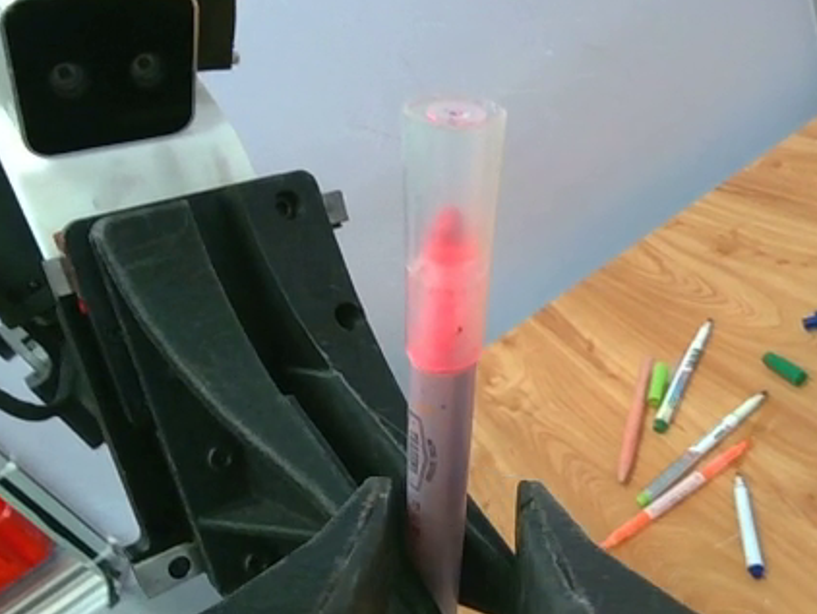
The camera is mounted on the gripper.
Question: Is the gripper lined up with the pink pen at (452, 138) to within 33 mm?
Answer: No.

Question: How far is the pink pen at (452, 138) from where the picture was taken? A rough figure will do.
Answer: ~93 mm.

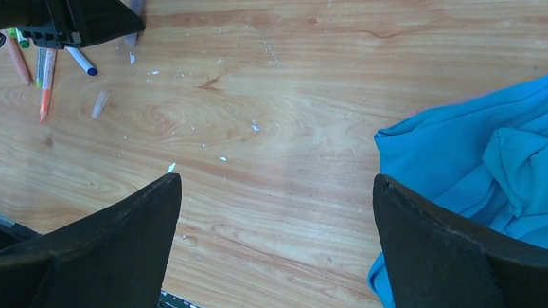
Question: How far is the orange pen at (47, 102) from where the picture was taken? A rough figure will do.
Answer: ~466 mm.

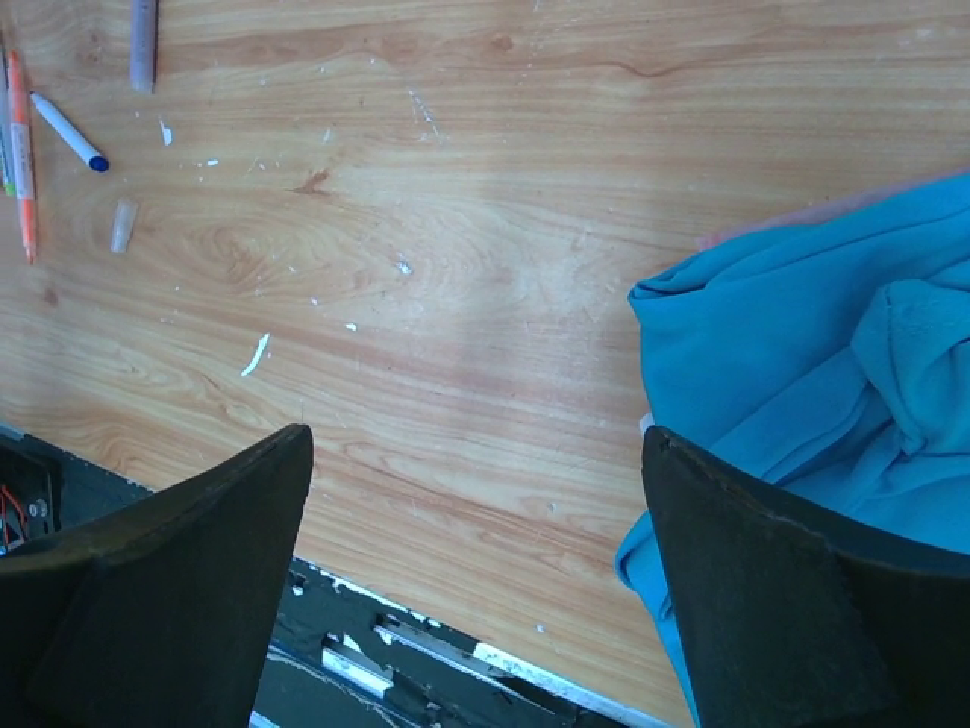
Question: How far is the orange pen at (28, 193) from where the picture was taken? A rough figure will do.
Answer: ~400 mm.

